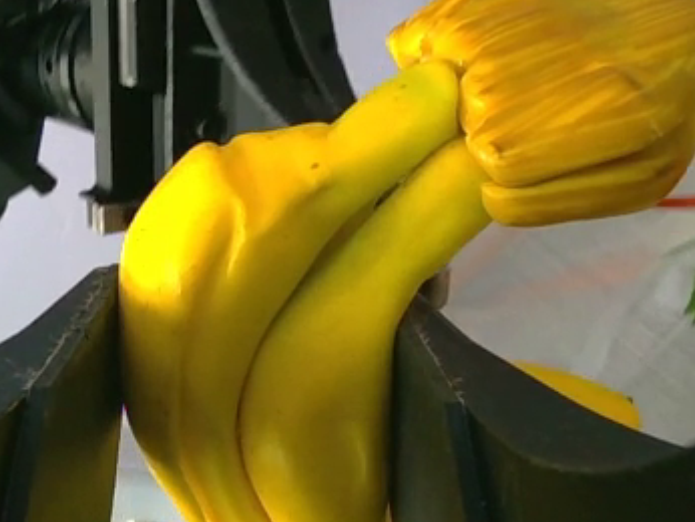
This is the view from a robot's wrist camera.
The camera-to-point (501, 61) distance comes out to 11 centimeters.
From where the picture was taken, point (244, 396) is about 12 centimeters away.
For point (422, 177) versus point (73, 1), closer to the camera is point (422, 177).
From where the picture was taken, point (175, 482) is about 12 centimeters away.
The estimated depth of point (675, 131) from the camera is 11 centimeters.
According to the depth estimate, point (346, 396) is 11 centimeters from the camera.
